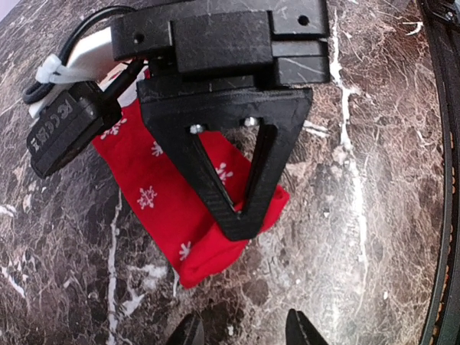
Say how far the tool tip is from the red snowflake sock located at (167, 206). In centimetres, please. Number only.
9.7
